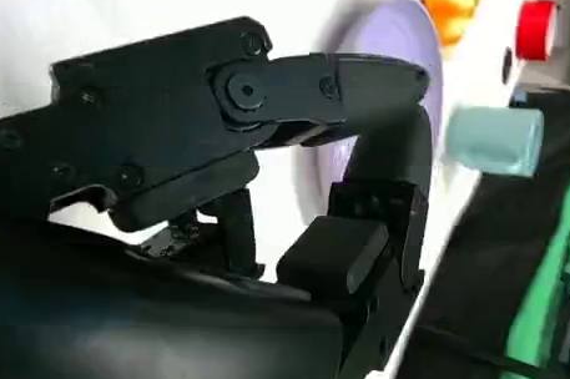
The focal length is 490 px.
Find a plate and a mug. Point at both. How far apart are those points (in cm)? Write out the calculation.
Plate: pixel (397, 28), depth ≈ 38.5 cm
Mug: pixel (493, 140), depth ≈ 54.7 cm
Offset across the image ≈ 13.9 cm
Depth offset = 54.7 − 38.5 = 16.2 cm
Straight-line distance = √(offset across the image² + depth offset²) = √(13.9² + 16.2²) = 21.3 cm
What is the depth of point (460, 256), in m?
1.02
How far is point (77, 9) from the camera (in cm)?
17.9
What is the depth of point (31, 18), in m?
0.17
